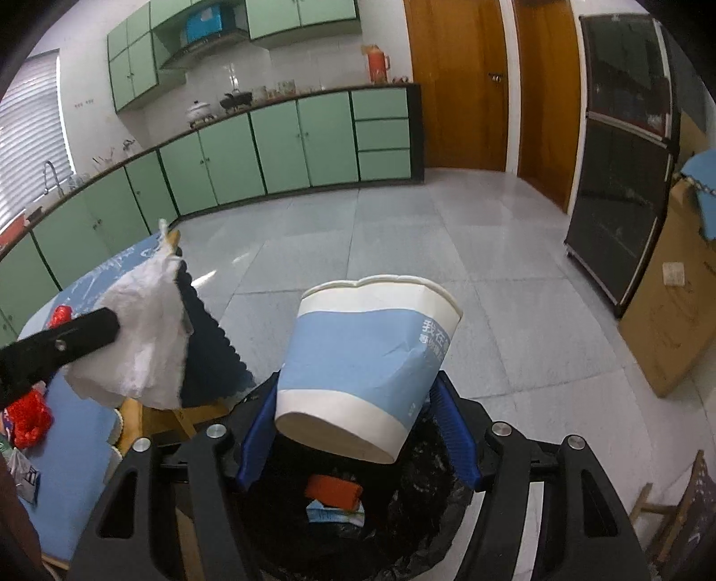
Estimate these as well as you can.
What's the depth to the surface at column 444, row 381?
Answer:
0.11 metres
What's the depth to the surface at column 416, row 190?
Answer:
1.80 metres
Any idea how far the surface at column 300, row 214 is from the surface at column 472, row 278?
Answer:
1.15 metres
How far back from the lens is the surface at column 234, row 209?
Answer:
1.98 metres
Camera-to-surface at column 472, row 278 range?
Answer:
1.01 metres
how far away is the surface at column 300, row 214 from the camera in this shot
Answer:
1.67 metres
Please report the distance between the lens and the surface at column 509, row 383.
Answer:
0.66 metres
